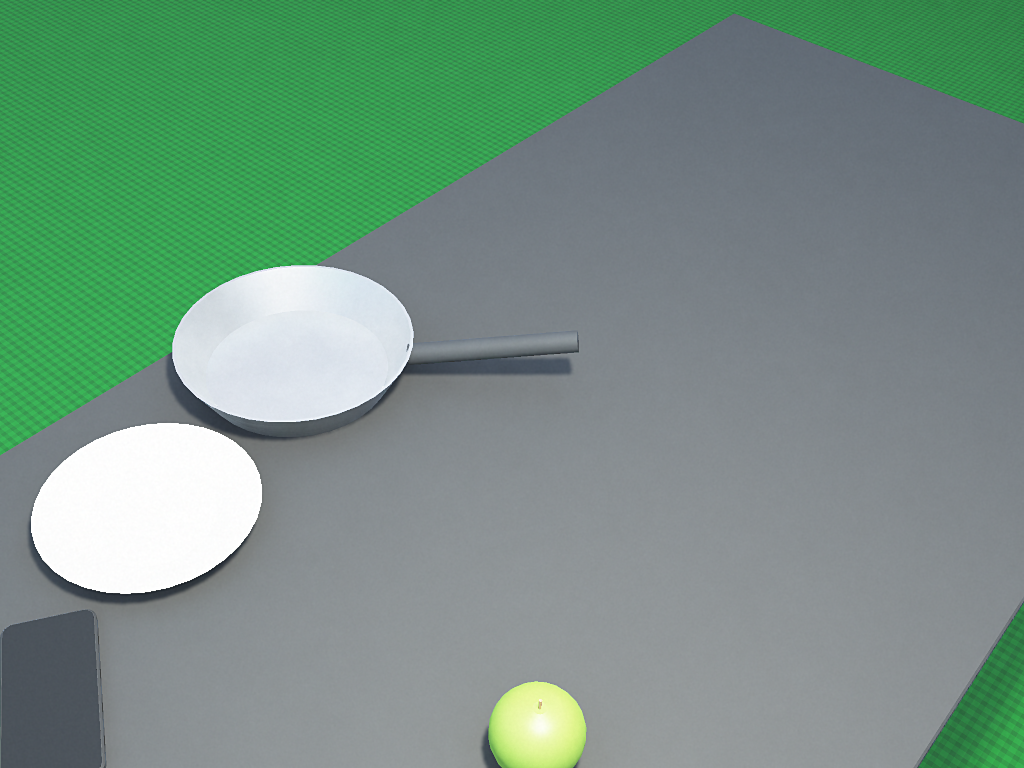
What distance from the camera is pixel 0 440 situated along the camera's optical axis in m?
2.29

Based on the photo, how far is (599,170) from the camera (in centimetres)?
150.4

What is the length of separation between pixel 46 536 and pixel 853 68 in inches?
51.54

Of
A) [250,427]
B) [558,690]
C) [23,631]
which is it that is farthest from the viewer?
[250,427]

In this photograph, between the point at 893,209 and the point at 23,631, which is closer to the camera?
the point at 23,631

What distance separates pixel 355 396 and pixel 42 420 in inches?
54.98

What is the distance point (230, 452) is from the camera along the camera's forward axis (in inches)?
42.99

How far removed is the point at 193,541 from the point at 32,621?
146 millimetres

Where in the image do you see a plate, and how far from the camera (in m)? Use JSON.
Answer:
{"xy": [146, 508], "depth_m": 1.059}

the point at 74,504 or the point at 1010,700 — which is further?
the point at 1010,700

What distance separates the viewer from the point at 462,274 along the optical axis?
133.5cm

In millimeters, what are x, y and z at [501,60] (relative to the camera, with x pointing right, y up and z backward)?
(-31, 969, -3492)

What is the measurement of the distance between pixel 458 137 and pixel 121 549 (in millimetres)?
2302

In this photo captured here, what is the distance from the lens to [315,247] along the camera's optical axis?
9.132ft

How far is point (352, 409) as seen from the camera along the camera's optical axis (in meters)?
1.11

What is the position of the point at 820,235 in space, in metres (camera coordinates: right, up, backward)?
(0.376, 0.181, -1.419)

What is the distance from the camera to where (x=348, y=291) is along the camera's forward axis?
1260mm

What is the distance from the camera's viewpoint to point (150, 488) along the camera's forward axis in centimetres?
107.7
